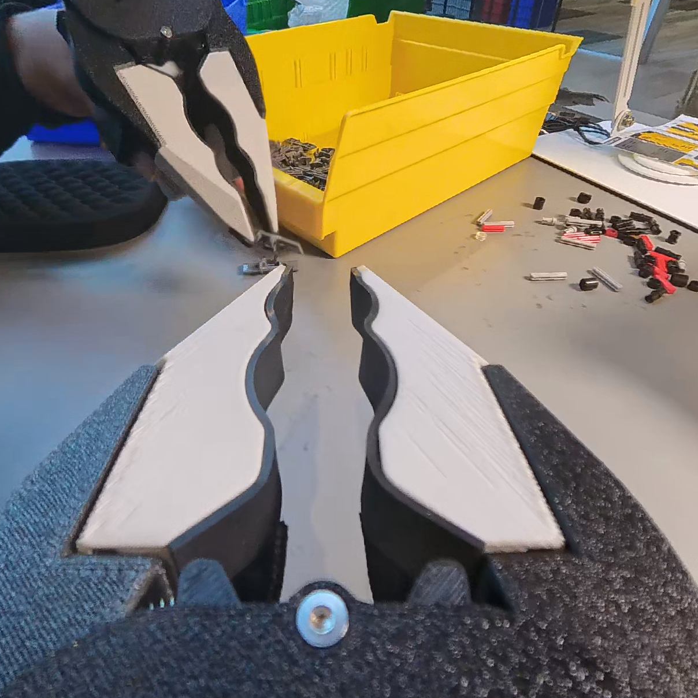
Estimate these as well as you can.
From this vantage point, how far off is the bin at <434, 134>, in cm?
about 30.6 cm
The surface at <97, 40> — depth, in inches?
about 8.1 in
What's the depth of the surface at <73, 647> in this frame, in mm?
about 50 mm
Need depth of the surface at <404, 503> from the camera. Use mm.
about 71 mm
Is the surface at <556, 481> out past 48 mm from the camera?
yes
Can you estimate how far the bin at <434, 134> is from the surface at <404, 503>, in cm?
about 29.3 cm
